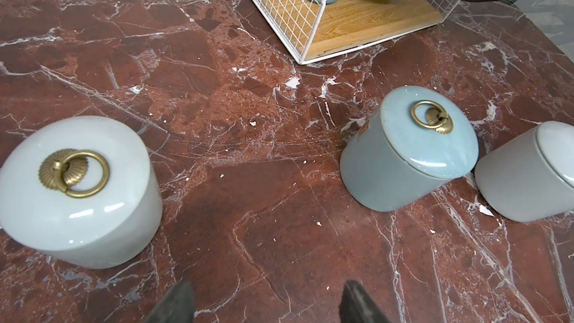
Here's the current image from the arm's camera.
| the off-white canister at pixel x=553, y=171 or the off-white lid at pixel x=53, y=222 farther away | off-white canister |
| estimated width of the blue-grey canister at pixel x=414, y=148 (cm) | 7.6 |
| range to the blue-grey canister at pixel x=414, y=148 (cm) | 19.7 |
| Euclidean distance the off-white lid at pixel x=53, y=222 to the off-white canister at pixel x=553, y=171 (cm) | 37.0 |
